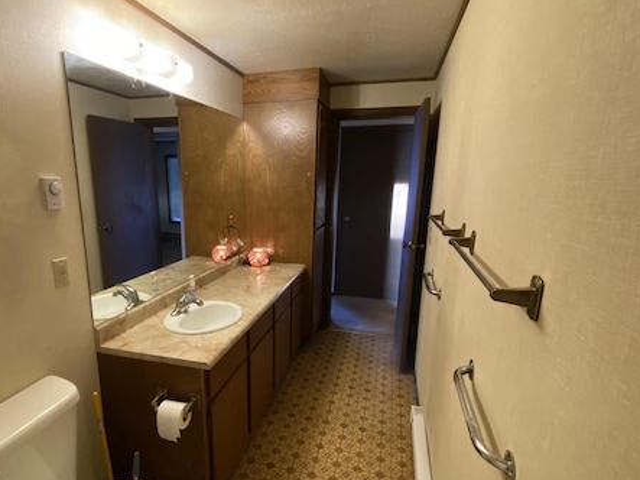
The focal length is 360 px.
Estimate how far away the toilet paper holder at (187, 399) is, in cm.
149.2
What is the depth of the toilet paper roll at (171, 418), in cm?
140.6
